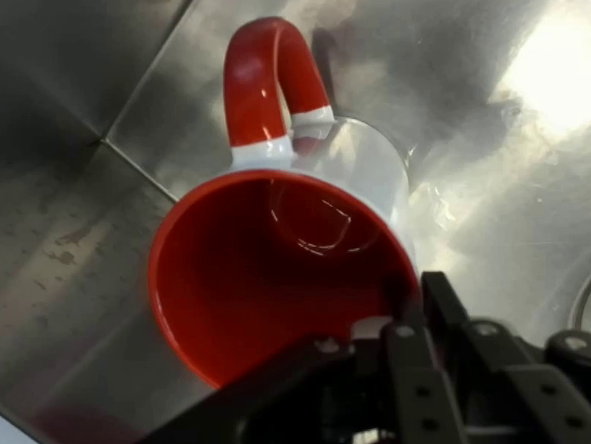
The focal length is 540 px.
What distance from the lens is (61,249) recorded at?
0.707ft

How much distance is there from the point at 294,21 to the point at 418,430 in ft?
0.657

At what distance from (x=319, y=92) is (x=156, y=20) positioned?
0.084 meters

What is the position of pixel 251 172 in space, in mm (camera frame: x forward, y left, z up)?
(148, 12, 13)

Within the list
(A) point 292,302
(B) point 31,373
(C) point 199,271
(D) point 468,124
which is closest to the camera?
(B) point 31,373

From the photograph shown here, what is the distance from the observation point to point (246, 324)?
0.680 ft

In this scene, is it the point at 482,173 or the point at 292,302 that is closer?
the point at 292,302

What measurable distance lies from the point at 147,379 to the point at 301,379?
4.59 inches

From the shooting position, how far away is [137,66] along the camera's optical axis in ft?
0.849

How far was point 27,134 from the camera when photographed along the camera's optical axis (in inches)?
8.12

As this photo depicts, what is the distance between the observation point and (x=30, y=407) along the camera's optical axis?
0.538 feet

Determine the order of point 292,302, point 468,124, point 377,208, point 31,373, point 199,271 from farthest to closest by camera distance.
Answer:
point 468,124 > point 292,302 > point 199,271 > point 31,373 > point 377,208

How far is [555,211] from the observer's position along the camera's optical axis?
0.831 feet

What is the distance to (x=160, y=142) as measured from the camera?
27.9cm

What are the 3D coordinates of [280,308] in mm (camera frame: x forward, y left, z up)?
(219, 6, -35)

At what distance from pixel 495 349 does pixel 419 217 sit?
0.520 feet

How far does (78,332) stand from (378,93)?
16.0 cm

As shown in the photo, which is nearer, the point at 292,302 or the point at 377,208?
the point at 377,208

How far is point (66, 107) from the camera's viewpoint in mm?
223

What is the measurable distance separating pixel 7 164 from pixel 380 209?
0.144 metres

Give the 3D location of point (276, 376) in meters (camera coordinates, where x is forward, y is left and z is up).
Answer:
(0.109, 0.004, -0.031)

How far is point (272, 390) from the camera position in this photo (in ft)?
0.339

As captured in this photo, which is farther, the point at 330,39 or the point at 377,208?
the point at 330,39
